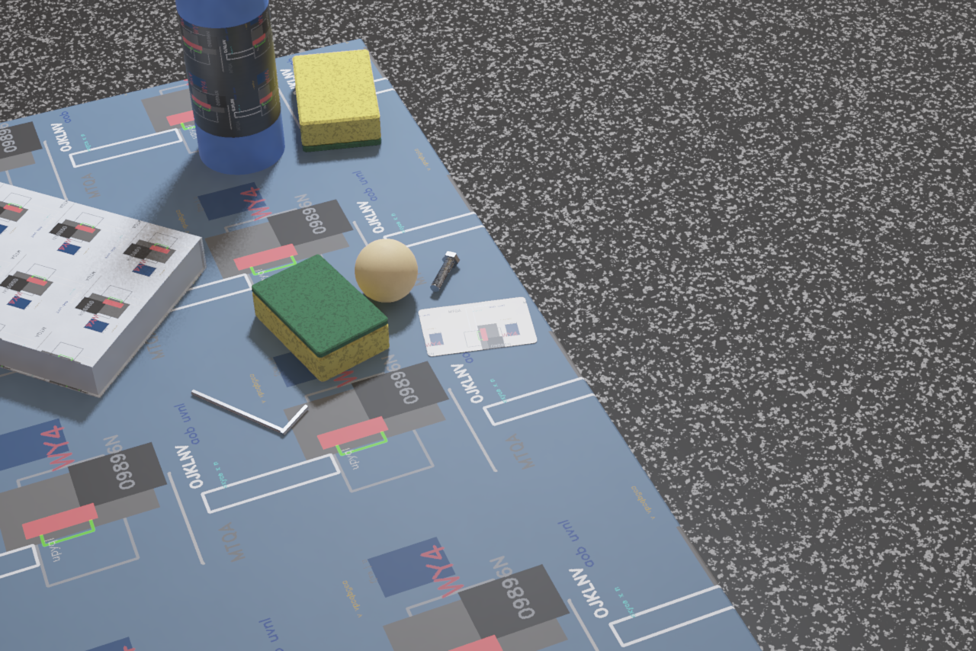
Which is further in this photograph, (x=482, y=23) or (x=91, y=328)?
(x=482, y=23)

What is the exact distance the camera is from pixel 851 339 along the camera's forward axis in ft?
7.366

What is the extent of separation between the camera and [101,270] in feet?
4.371

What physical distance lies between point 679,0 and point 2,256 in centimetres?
174.7

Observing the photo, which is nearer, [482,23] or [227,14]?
[227,14]

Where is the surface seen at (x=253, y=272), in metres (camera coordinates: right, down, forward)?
(-0.191, -0.043, 1.379)

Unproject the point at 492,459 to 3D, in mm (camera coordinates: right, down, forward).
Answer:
(3, 97, 1224)

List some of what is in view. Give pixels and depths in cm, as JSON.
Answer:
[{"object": "hex key", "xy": [250, 416], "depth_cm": 125.3}, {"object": "bolt", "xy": [444, 270], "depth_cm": 136.4}]

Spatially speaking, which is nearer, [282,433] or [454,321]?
[282,433]

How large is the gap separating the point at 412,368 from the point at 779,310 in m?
1.093

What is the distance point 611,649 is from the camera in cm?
110.0

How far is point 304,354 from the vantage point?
128.5 cm

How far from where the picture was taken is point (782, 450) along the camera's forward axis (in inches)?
82.64

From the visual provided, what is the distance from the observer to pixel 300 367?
1.297 meters

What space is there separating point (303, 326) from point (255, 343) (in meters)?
0.055

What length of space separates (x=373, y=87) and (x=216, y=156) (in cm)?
15.6

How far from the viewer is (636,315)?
7.496ft

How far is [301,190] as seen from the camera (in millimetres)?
1458
